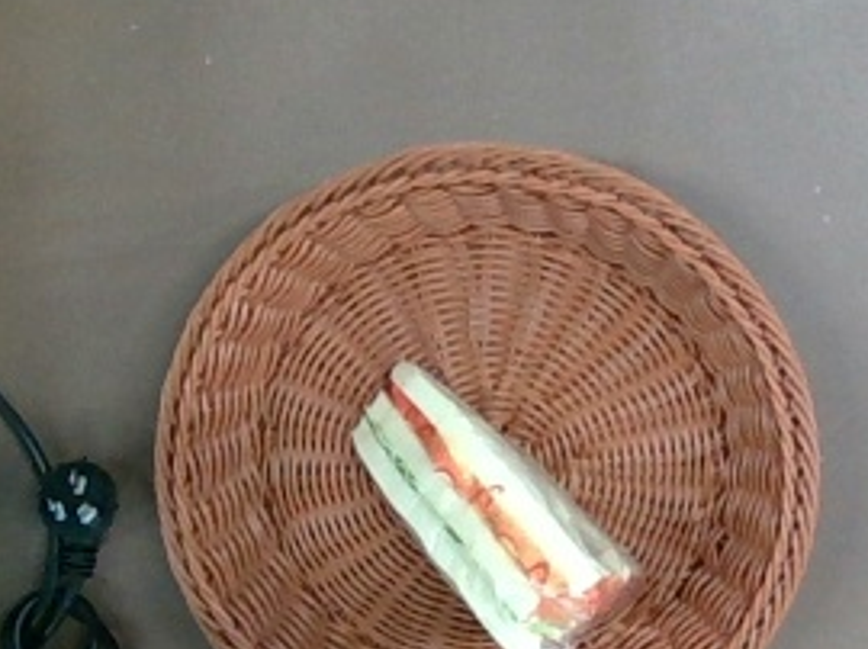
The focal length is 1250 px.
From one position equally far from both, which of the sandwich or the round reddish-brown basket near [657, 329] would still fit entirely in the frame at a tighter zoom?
The sandwich
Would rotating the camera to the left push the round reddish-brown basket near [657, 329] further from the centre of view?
Yes
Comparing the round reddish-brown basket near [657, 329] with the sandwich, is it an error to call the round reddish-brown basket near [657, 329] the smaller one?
Yes
